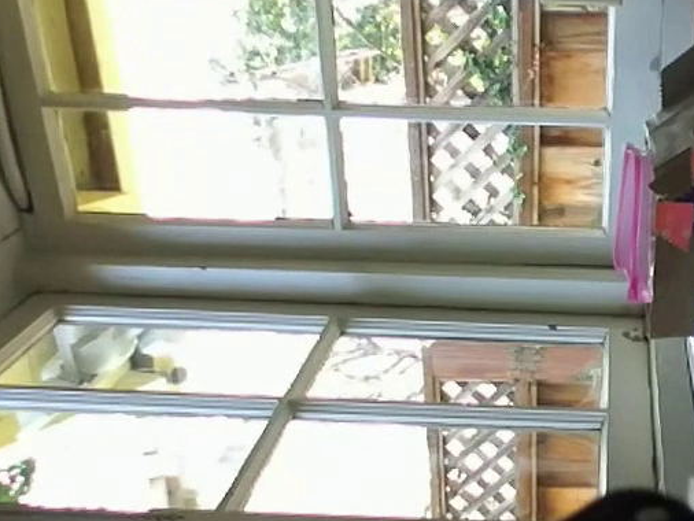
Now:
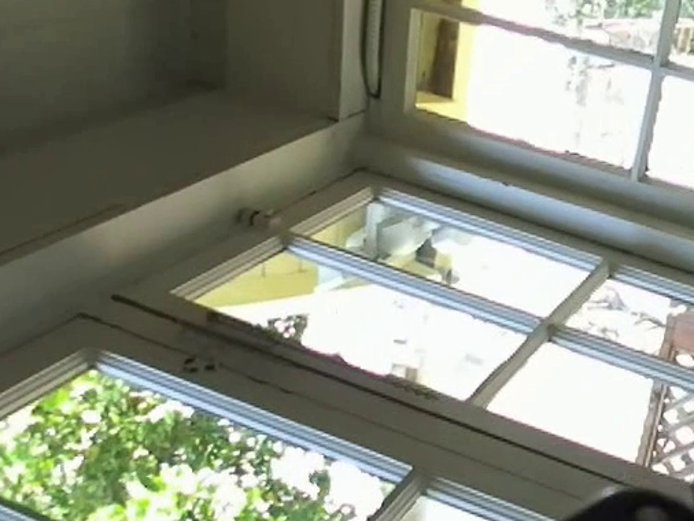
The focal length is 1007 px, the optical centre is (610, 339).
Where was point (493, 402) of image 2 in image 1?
[249, 501]
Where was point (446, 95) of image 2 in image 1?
[114, 189]
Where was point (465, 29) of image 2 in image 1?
[115, 116]
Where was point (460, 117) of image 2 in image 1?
[134, 209]
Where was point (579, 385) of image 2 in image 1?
[341, 454]
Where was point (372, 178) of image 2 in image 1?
[50, 299]
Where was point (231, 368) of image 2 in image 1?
out of view
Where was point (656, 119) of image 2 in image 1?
[344, 164]
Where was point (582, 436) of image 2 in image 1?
[358, 508]
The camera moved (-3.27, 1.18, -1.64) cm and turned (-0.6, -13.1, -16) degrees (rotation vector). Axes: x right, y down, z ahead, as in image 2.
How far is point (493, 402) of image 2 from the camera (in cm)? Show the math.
Same point in image 1: (249, 501)
Lens distortion: small
Without the rotation = (249, 501) rotated by (0.6, 13.1, 16) degrees = (464, 413)
Parallax in x = 464 - 493 = -29 px
Pixels from centre = 464 - 610 = -146 px
Depth = (focal length * move right - pixels from centre * move ahead) / parallax = (1007 * (-3.27) - (-146) * (-1.64)) / (-29) = (-3292.89 - 239.44) / (-29) = -3532.33 / (-29) = 121.8 cm
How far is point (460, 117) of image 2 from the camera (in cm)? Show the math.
Same point in image 1: (134, 209)
Lens distortion: small
Without the rotation = (134, 209) rotated by (0.6, 13.1, 16) degrees = (439, 121)
Parallax in x = 439 - 460 = -21 px
Pixels from centre = 439 - 610 = -171 px
Depth = (focal length * move right - pixels from centre * move ahead) / parallax = (1007 * (-3.27) - (-171) * (-1.64)) / (-21) = (-3292.89 - 280.44) / (-21) = -3573.33 / (-21) = 170.2 cm
